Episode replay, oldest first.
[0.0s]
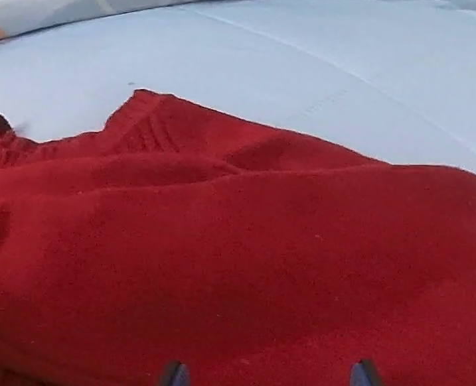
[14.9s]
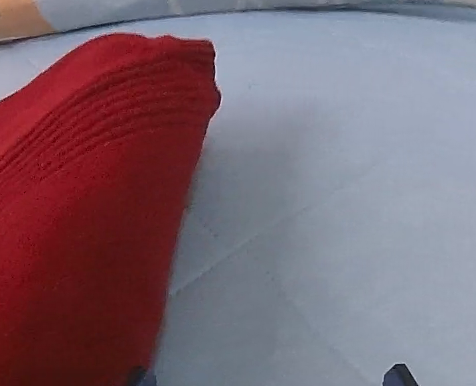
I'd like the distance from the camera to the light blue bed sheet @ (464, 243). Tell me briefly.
21.3 cm from the camera.
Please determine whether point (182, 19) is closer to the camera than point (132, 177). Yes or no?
no
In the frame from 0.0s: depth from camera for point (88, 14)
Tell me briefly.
Roughly 49.6 cm.
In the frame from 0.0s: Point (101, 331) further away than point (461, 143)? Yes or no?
no
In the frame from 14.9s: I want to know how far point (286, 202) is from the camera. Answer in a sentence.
It's roughly 24.9 cm from the lens.
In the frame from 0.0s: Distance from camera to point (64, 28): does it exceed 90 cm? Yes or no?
no
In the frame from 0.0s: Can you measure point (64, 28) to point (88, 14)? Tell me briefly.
roughly 4.1 cm
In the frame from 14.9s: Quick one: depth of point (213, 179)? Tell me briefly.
Depth: 27.0 cm.
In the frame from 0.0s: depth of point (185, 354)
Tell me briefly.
Estimated at 14.9 cm.
